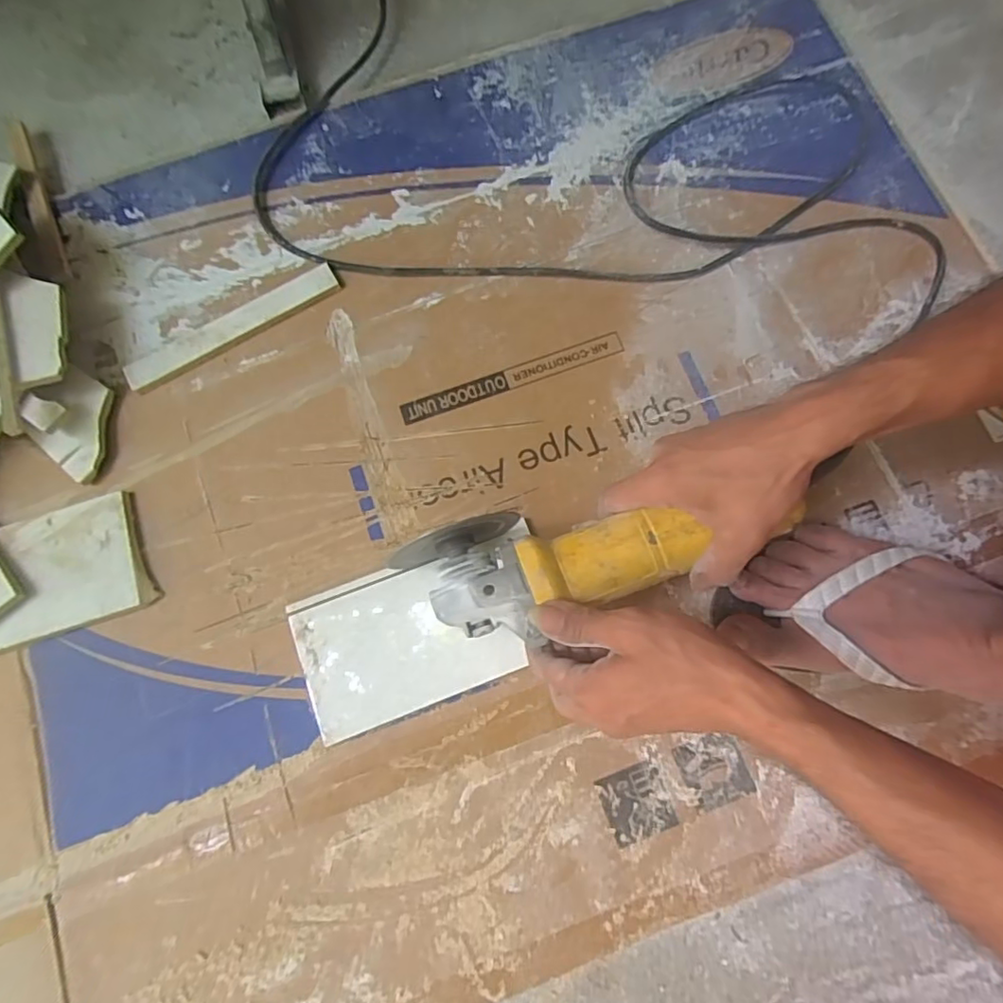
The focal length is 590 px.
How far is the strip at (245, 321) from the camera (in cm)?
52.9
